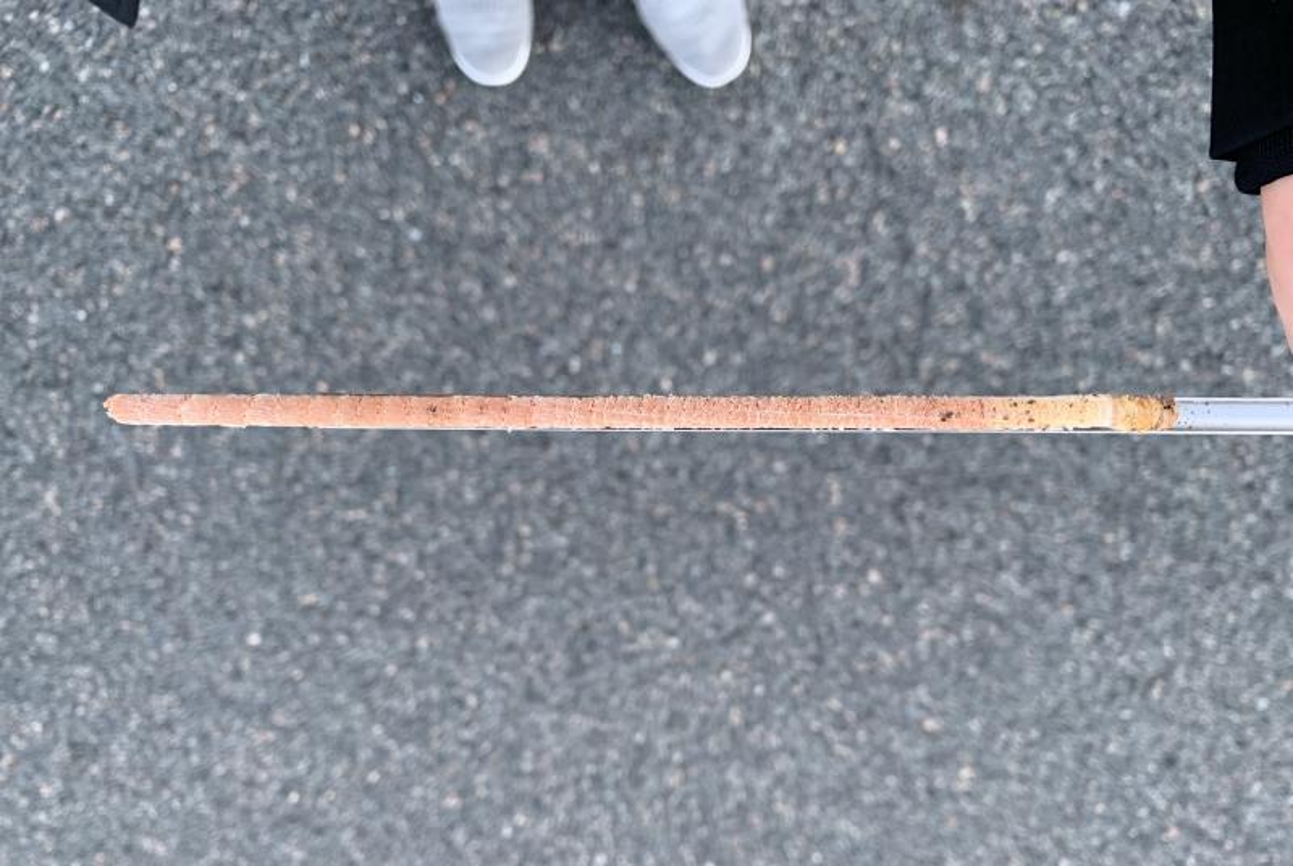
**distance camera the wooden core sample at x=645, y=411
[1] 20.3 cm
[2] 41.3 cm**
1

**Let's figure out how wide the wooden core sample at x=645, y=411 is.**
0.4 cm

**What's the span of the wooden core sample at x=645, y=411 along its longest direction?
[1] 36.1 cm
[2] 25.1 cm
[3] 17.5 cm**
3

